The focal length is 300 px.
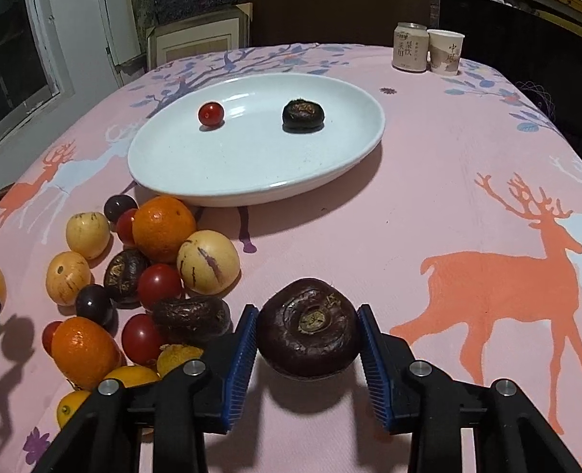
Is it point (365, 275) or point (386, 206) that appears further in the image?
point (386, 206)

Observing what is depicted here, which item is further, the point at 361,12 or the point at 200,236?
the point at 361,12

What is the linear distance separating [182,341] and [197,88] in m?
0.46

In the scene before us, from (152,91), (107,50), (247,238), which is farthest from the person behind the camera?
(107,50)

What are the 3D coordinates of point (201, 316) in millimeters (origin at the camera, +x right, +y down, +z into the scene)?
(-44, 39, 137)

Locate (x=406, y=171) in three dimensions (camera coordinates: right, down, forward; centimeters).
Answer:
(10.3, -5.9, 24.7)

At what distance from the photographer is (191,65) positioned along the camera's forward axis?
23.00 inches

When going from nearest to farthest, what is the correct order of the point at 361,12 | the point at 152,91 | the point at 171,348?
the point at 171,348 → the point at 152,91 → the point at 361,12

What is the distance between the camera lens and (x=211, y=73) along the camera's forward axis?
50.9 centimetres

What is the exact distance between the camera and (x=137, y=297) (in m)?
0.18

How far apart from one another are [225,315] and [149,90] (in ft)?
1.78

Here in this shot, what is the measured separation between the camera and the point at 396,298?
0.17 m

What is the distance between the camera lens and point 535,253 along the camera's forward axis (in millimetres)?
168

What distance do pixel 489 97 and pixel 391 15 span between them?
97.4 centimetres

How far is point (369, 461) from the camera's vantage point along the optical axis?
0.10 m

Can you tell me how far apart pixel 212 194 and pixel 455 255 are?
0.17 meters

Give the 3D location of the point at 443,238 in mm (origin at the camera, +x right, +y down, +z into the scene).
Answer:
(109, 1, 191)

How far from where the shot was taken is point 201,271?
0.542 feet

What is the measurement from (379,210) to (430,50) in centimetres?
42.3

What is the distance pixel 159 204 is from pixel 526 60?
1.45 m

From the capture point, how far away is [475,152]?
0.846 feet

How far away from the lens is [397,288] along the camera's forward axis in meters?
0.17
